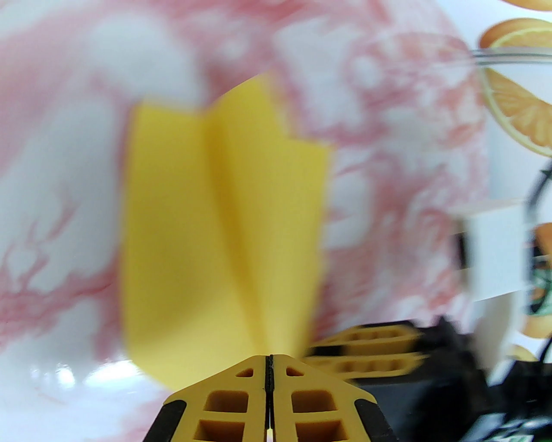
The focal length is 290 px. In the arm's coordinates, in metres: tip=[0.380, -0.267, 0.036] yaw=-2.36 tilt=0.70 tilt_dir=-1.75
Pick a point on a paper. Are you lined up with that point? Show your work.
Paper: pixel (216, 238)
Going straight down, the gripper lands at: (210, 324)
Offset right in the image ≈ 0.004 m
Offset up in the image ≈ 0.037 m
Image right, in the arm's axes = (cos(yaw), sin(yaw)) = (cos(-2.36), sin(-2.36)) = (-0.710, -0.704)
Image up, in the arm's axes = (-sin(yaw), cos(yaw)) = (0.704, -0.710)
Move = offset right × image right + offset up × image up = 0.004 × (-0.710, -0.704) + 0.037 × (0.704, -0.710) = (0.023, -0.029) m
Target = tip + move = (0.380, -0.267) + (0.023, -0.029) = (0.403, -0.296) m
Length of the move = √(0.023² + (-0.029)²) = 0.037 m
Lined up (within 0.02 m)? 0.037 ≥ 0.02, so no
